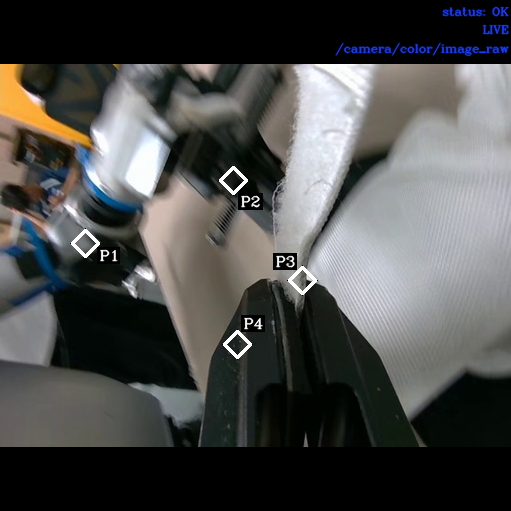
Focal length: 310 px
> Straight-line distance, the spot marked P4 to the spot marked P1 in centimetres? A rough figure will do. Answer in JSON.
{"estimate_cm": 29}
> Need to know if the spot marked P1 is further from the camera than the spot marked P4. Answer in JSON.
{"estimate": true}
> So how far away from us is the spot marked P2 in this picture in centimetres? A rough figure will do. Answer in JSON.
{"estimate_cm": 18}
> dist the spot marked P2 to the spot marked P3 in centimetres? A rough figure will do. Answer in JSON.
{"estimate_cm": 12}
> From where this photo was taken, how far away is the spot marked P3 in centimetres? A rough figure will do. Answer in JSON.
{"estimate_cm": 7}
